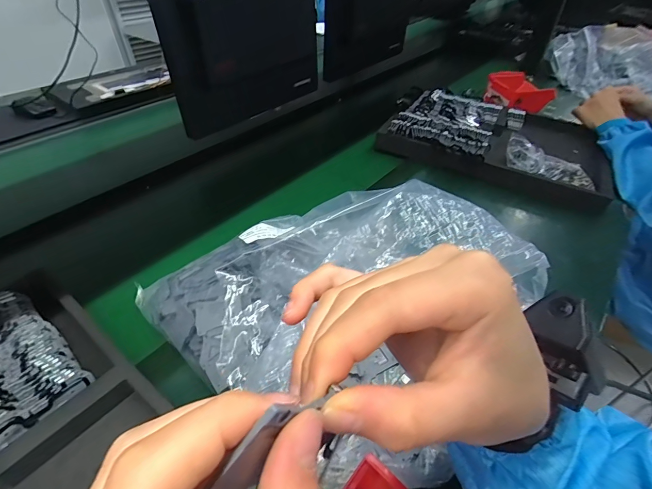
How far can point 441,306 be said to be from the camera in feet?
0.366

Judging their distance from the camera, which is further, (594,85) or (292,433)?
(594,85)

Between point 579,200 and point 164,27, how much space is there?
0.743 m

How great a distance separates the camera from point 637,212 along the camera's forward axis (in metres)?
0.594

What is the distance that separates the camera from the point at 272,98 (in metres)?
0.769

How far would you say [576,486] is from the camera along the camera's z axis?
0.737 ft

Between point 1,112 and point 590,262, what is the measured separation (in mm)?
1364

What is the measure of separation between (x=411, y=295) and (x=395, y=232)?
0.173 metres

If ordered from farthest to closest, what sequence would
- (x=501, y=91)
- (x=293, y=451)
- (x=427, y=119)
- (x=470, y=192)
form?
1. (x=501, y=91)
2. (x=427, y=119)
3. (x=470, y=192)
4. (x=293, y=451)

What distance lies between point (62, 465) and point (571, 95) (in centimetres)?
119.9

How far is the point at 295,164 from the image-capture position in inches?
40.46

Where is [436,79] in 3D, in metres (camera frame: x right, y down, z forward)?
(0.414, -0.618, 1.325)

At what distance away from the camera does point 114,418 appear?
12.48 inches

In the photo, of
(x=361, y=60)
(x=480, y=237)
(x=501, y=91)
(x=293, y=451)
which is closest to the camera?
(x=293, y=451)

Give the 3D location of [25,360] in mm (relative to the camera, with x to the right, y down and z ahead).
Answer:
(-290, 112, 342)

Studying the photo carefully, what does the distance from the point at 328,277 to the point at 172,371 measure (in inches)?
11.49

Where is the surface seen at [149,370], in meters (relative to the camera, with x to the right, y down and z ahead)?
(-0.187, 0.134, 0.375)

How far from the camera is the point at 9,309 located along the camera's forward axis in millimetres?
387

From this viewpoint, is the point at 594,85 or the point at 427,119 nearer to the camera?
the point at 427,119

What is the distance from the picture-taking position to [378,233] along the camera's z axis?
288mm

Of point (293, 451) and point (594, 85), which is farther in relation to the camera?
point (594, 85)

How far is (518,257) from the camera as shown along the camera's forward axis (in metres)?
0.268

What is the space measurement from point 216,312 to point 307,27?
666mm
